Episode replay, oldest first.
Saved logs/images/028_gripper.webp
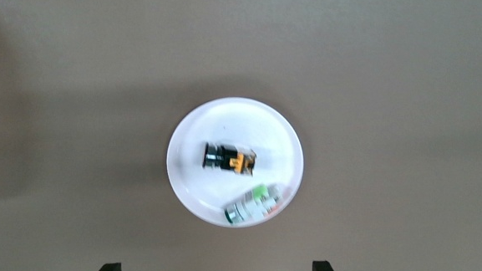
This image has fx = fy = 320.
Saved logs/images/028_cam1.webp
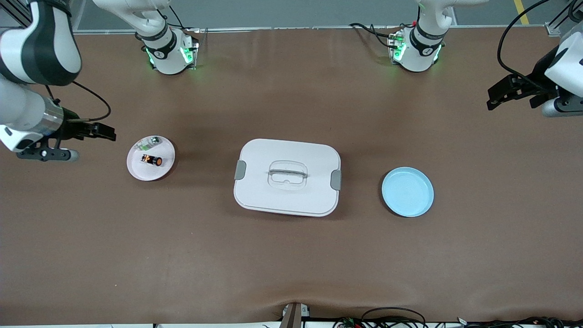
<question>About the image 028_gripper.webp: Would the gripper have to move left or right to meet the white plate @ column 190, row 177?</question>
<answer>Confirmed: left.</answer>
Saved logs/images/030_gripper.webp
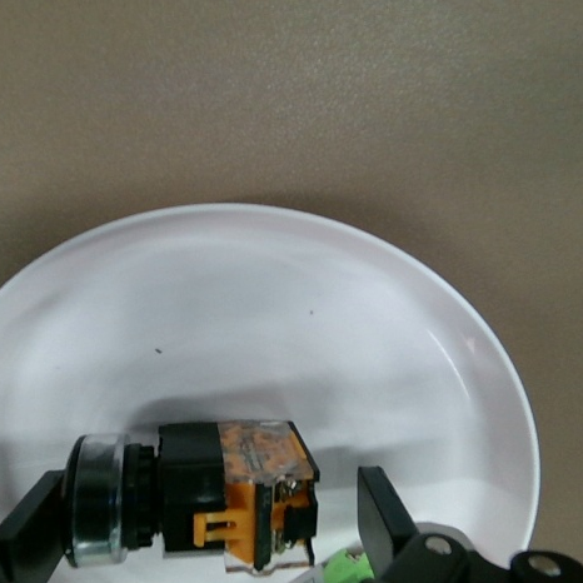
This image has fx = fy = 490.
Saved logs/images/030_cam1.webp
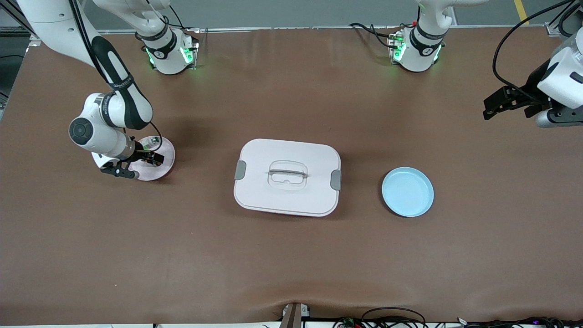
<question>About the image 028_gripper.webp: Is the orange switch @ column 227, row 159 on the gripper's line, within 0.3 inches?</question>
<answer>no</answer>
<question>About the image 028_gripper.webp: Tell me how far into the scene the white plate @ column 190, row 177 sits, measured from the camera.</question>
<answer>Roughly 18.1 inches from the viewpoint.</answer>
